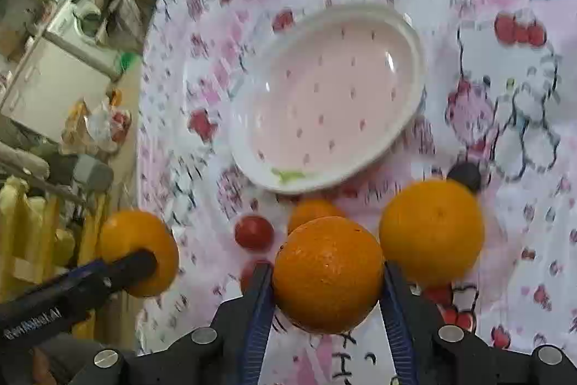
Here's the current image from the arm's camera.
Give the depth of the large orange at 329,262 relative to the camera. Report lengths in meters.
Approximately 0.102 m.
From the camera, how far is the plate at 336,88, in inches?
Approximately 12.1 in.
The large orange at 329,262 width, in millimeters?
Approximately 35 mm.
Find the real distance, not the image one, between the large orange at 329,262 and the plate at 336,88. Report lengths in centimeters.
Approximately 23.4 cm.
